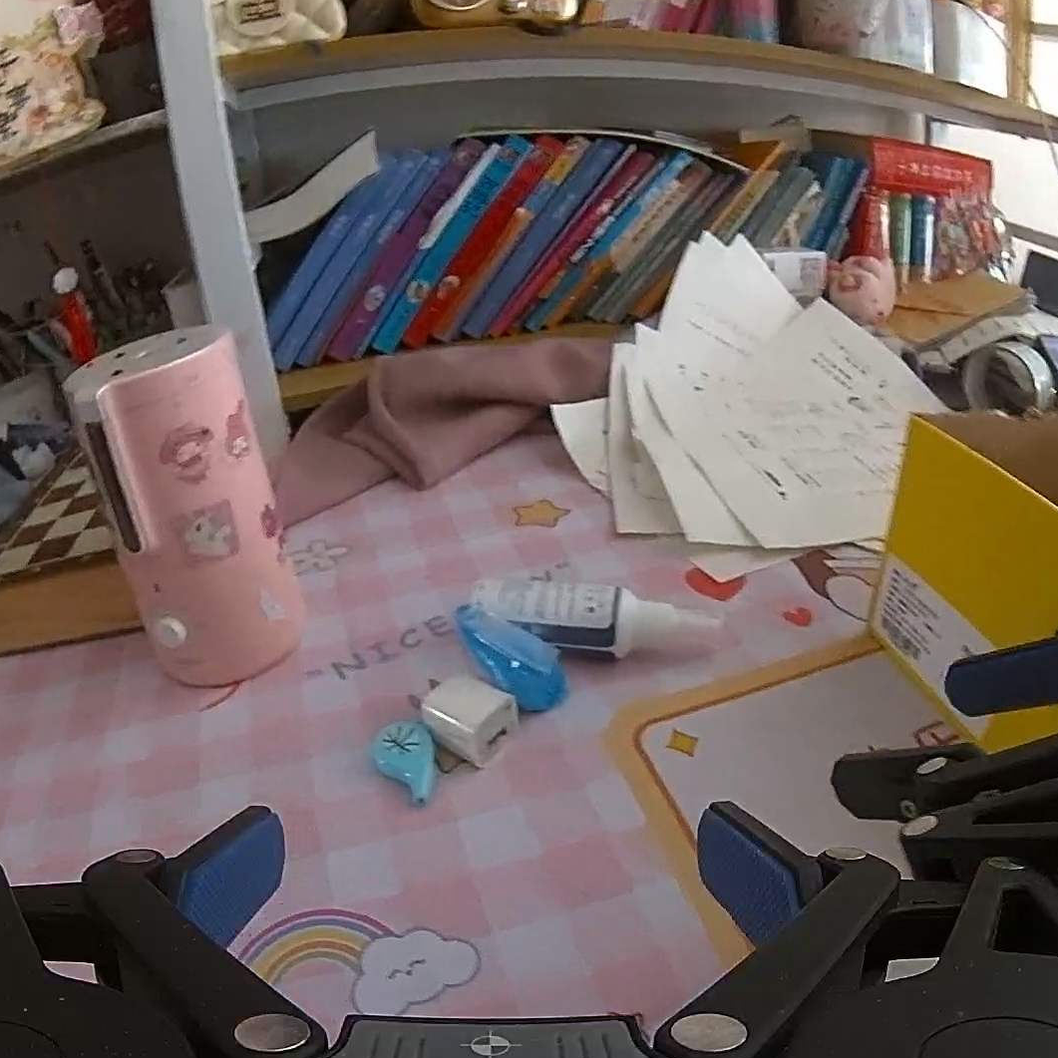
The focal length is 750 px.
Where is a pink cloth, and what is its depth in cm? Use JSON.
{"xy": [432, 417], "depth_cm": 54.0}
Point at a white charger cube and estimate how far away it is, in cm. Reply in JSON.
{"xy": [472, 718], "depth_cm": 29.9}
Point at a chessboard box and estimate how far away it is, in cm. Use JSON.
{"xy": [43, 566], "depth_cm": 38.3}
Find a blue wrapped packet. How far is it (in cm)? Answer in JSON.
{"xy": [512, 656], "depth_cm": 31.0}
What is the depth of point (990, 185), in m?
0.658
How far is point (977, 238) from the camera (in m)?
0.623
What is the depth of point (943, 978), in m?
0.061
